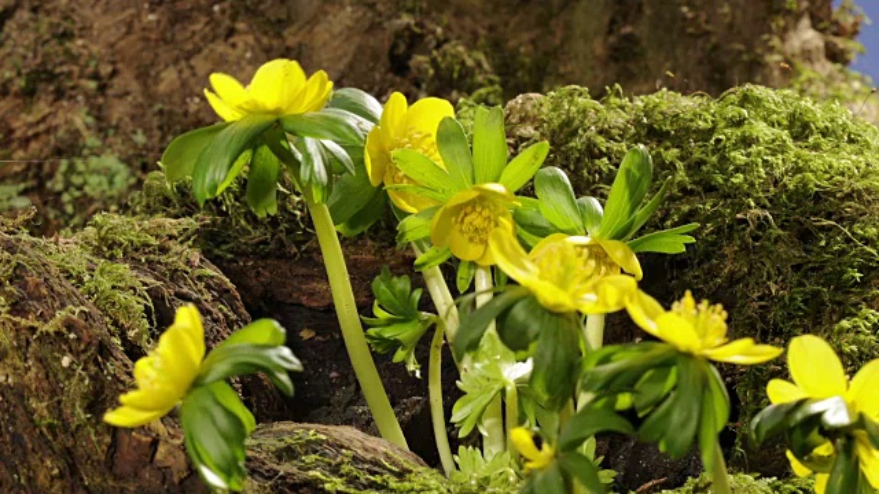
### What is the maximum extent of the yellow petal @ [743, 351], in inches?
0.6 in.

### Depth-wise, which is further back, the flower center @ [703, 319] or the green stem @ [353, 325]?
The green stem.

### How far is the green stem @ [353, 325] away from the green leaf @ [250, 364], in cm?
10.3 cm.

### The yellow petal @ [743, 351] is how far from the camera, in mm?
336 mm.

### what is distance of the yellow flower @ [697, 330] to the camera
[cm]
33.7 cm.

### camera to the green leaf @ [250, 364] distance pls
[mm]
346 mm.

